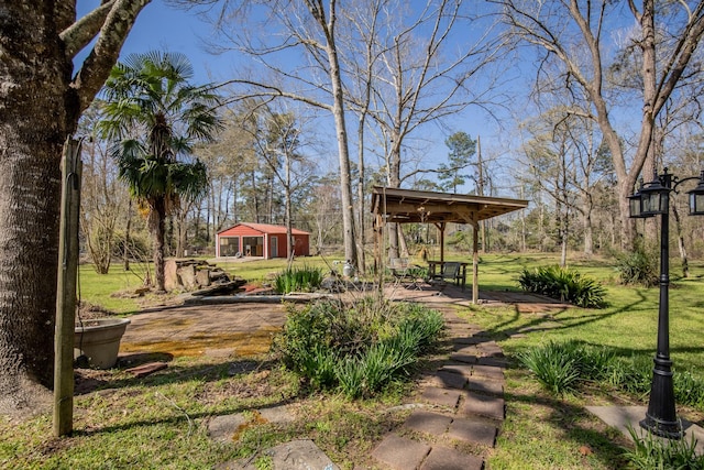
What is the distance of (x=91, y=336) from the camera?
3.19 m

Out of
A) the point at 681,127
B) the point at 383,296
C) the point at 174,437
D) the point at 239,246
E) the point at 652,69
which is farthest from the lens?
the point at 239,246

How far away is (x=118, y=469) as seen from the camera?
1886mm

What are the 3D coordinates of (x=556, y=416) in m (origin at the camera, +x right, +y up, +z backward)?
(1.47, -1.31, -2.55)

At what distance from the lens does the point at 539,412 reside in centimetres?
262

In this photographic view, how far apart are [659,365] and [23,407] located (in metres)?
4.23

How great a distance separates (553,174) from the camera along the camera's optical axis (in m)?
23.1

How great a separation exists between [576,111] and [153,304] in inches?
531

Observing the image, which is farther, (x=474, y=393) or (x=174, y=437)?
(x=474, y=393)

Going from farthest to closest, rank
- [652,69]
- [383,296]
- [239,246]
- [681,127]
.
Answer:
[239,246]
[681,127]
[652,69]
[383,296]

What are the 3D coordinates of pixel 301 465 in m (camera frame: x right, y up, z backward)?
(-0.28, -1.27, -1.95)

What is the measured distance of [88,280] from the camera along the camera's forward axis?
11.3 meters

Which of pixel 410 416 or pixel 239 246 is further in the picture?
pixel 239 246

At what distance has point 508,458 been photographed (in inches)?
80.0

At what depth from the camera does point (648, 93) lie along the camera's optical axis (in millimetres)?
9961

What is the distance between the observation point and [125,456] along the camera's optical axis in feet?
6.57

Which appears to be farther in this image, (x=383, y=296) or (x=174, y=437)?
(x=383, y=296)

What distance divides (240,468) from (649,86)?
1321 cm

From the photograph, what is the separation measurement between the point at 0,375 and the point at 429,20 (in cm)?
1402

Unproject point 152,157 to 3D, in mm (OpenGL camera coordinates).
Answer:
(-4553, 1756, -8062)

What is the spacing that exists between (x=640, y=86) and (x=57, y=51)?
17506 mm

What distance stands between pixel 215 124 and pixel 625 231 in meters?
11.8

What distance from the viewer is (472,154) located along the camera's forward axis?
30.5 m
